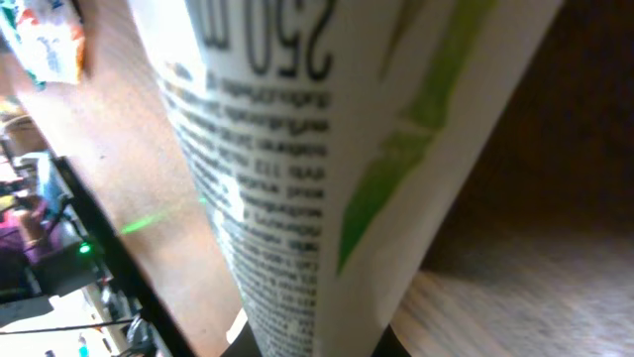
Operator: Less than 6 inches between the lens and pixel column 477, row 196?
A. Yes B. No
Robot: A.
Operator: From where this photo was taken, how far away is pixel column 440, row 309?
A. 3.5 inches B. 7.4 inches
Robot: A.
Operator: Is it the case that pixel column 129, row 239 is closer to the camera than pixel column 78, row 187?
A. No B. Yes
Robot: B.
Operator: distance camera pixel column 43, row 37
A. 4.7 inches B. 8.1 inches C. 13.8 inches
Robot: B.
